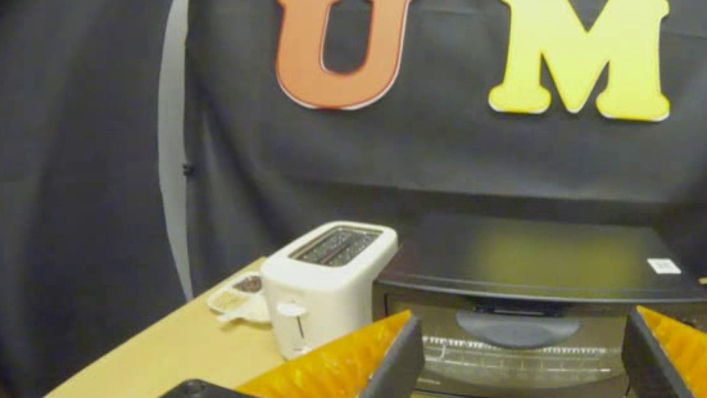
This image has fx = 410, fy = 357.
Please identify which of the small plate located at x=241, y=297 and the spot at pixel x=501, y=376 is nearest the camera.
the spot at pixel x=501, y=376
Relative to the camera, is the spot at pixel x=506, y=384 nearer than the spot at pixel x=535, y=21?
yep
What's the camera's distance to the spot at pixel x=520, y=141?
approx. 667 mm
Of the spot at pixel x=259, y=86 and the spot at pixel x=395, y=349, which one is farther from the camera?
the spot at pixel x=259, y=86
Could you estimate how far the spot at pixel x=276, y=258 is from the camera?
approx. 488 mm
